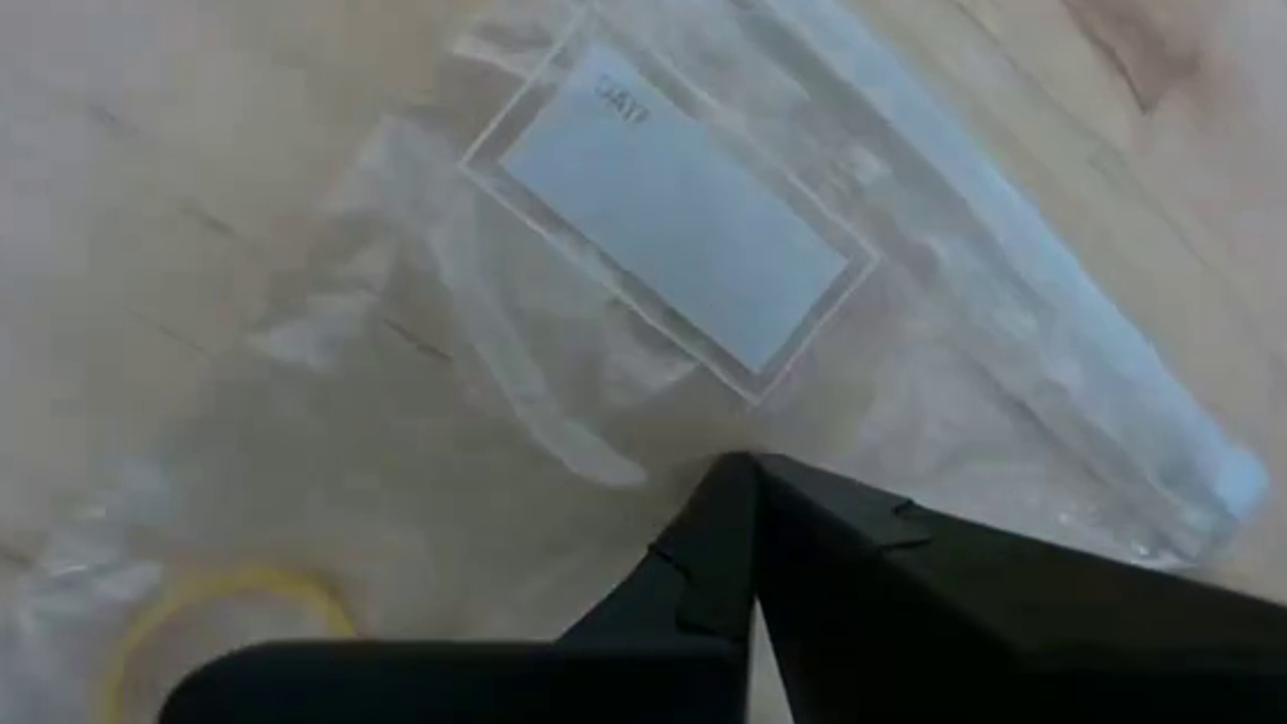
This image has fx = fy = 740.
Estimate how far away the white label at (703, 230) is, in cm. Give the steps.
Actual size ≈ 4.4 cm
Edges: (549, 101), (806, 316)
Size in the image = √((806 - 549)² + (316 - 101)²) = 335 px
Distance = focal length · actual size / size in the image = 740 · 4.4 / 335 = 9.7 cm
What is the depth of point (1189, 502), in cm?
13.4
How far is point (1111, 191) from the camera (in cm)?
11.9
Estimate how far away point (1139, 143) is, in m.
0.12
